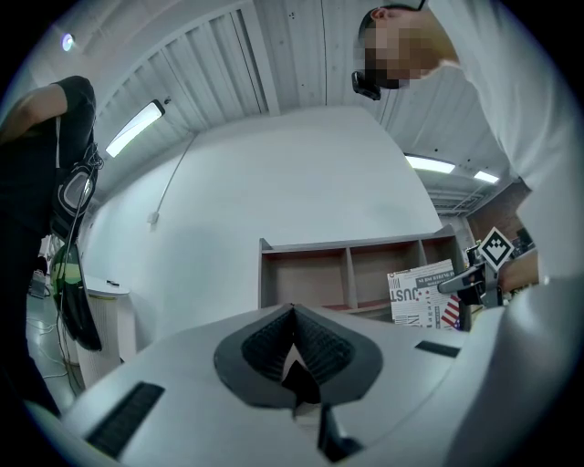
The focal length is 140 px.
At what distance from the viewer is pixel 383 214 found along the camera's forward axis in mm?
490

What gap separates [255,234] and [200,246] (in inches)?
10.79

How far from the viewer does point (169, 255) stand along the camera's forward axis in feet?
1.821

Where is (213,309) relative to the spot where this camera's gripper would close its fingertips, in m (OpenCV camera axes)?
(-0.323, 0.249, 0.347)

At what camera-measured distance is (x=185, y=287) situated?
0.494m

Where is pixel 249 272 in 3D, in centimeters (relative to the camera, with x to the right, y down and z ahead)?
(-16.1, 14.5, 48.5)

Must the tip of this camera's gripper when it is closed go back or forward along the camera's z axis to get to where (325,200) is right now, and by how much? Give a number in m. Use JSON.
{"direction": "forward", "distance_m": 0.432}

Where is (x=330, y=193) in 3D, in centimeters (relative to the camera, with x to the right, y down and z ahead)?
(15.6, -16.3, 54.9)

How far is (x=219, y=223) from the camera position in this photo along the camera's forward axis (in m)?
0.573

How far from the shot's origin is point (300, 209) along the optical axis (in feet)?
1.775

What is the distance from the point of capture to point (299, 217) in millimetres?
530

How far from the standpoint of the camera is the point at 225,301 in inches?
18.17

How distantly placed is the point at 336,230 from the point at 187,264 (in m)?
0.656

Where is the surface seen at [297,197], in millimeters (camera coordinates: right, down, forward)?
(20, -149, 563)

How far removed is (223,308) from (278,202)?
47.7 cm

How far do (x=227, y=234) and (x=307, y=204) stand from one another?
353 millimetres

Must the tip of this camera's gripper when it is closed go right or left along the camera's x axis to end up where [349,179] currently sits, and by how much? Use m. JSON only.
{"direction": "right", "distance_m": 0.245}

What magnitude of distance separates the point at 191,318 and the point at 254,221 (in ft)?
1.663

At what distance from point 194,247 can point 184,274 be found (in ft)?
0.427

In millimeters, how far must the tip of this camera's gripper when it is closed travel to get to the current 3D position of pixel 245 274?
429

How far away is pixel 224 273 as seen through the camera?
19.56 inches

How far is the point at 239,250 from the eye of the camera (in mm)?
518
